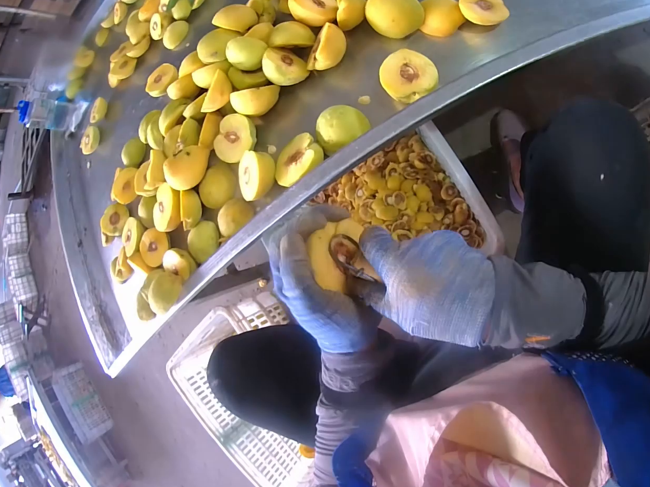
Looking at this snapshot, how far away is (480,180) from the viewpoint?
672 millimetres

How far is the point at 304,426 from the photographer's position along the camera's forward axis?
14.30 inches

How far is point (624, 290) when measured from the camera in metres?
0.178

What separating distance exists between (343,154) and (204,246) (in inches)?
10.14

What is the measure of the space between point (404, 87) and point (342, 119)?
77 millimetres

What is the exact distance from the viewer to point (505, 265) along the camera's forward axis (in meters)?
0.223

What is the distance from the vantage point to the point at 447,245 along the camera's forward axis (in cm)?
24.3

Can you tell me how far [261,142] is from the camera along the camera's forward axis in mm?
461

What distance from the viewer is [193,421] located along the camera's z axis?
118.9cm

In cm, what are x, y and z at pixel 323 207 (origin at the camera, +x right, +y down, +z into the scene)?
(-0.2, -3.1, 27.9)

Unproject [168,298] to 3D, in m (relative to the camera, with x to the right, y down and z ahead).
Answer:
(-0.233, 0.072, 0.429)

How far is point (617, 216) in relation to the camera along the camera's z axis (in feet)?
0.628

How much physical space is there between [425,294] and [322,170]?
7.35 inches

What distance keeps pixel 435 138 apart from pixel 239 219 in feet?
1.016

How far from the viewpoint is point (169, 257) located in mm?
468

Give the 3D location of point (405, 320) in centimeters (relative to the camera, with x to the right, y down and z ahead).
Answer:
(6.2, 5.9, 23.8)
